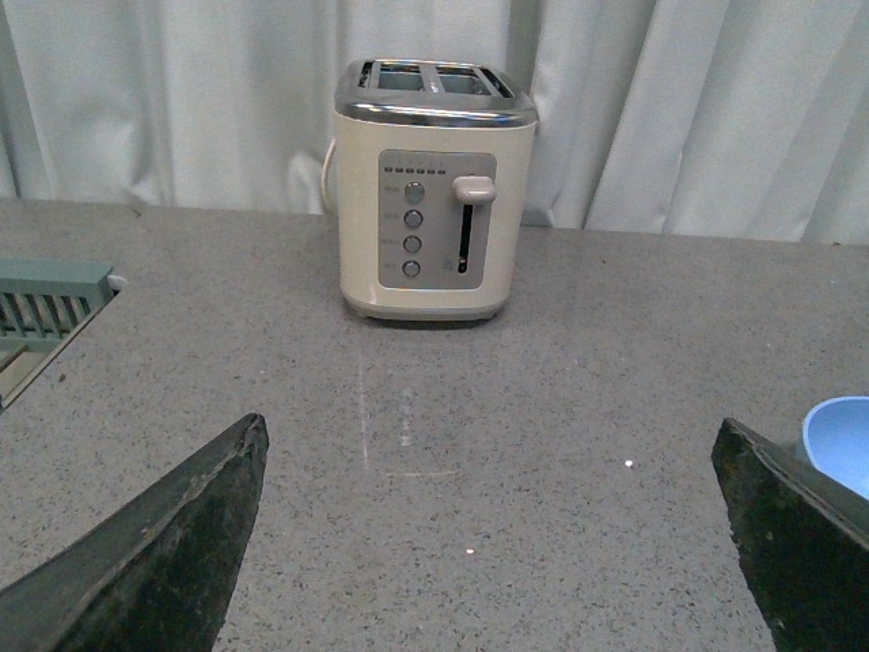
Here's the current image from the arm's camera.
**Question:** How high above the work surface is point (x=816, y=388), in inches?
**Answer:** ~0.0 inches

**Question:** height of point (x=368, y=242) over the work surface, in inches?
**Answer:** ~3.4 inches

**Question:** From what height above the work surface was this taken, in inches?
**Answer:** ~10.3 inches

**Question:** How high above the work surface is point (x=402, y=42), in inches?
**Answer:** ~8.2 inches

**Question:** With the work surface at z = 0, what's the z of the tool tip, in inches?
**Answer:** ~7.6 inches

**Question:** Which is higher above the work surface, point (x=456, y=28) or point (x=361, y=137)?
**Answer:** point (x=456, y=28)

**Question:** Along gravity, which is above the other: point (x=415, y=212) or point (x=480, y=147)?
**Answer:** point (x=480, y=147)

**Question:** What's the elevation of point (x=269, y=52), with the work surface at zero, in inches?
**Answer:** ~7.5 inches

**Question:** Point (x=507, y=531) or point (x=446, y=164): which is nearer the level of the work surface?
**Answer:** point (x=507, y=531)

